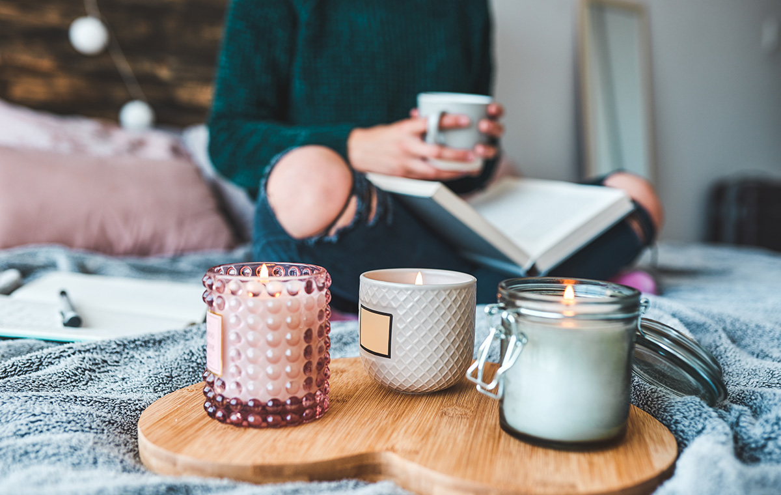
Distance from the open book seen at [515, 218] to the wooden tray seen at [399, 444]?
(A) 593 millimeters (B) 1140 millimeters
A
Which is farther away in this picture, the open book seen at [515, 218] or the glass jar candle seen at [561, 359]?
(A) the glass jar candle (B) the open book
B
What depth does the camera see the wooden tray seen at [399, 444] at?
(A) 310 millimeters (B) 819 millimeters (C) 504 millimeters (D) 190 millimeters
C
what depth is the pink hobnail glass candle seen at [267, 344] at
(A) 519 millimeters (B) 906 millimeters
A
